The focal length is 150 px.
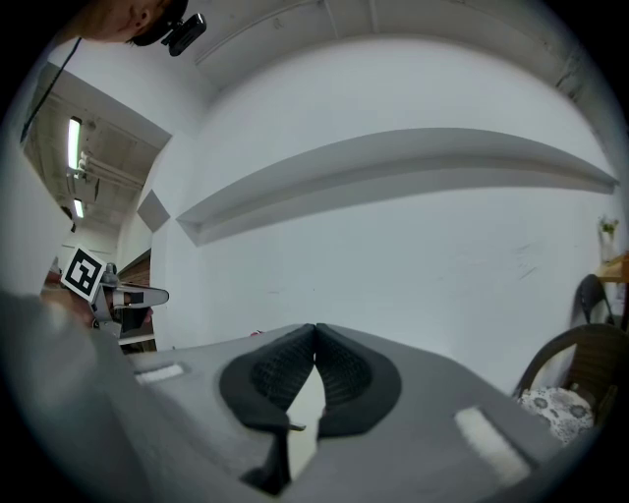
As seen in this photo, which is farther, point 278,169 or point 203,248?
point 203,248

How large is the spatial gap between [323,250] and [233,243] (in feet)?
1.546

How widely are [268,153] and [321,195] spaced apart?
26.2 cm

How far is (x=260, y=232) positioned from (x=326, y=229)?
0.994 ft

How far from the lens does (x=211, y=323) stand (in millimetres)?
686

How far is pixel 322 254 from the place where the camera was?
1.772 feet

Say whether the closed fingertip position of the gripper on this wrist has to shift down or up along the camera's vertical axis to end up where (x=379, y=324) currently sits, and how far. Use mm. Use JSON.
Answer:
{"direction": "down", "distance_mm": 196}

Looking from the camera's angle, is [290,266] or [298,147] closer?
[298,147]

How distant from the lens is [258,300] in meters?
0.601

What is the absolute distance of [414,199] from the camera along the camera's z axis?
0.461m

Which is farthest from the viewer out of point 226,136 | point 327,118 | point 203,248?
point 203,248

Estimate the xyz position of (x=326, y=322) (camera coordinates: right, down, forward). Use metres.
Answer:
(0.038, 0.259, 0.500)

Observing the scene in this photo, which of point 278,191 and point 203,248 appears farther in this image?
point 203,248

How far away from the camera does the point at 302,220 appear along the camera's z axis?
58.5 centimetres

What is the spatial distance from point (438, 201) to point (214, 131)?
1.309 meters

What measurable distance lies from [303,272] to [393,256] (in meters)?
0.327

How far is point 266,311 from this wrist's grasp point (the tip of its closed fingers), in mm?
555

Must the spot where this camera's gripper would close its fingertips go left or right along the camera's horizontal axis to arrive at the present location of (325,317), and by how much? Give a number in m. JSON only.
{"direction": "right", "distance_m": 0.042}

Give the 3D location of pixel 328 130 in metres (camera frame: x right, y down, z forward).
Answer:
(0.043, -0.407, 0.421)

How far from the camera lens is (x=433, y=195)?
1.442ft

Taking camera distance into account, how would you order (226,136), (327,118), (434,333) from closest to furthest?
(434,333), (327,118), (226,136)

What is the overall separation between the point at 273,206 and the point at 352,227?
360 millimetres

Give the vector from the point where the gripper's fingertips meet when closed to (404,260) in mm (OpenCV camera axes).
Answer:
(300, -18, 344)

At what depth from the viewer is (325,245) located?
0.541 metres

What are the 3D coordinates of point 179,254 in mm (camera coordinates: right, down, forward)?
(-805, 27, 693)

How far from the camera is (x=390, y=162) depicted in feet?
1.644

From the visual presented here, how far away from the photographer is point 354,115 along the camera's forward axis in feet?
1.315
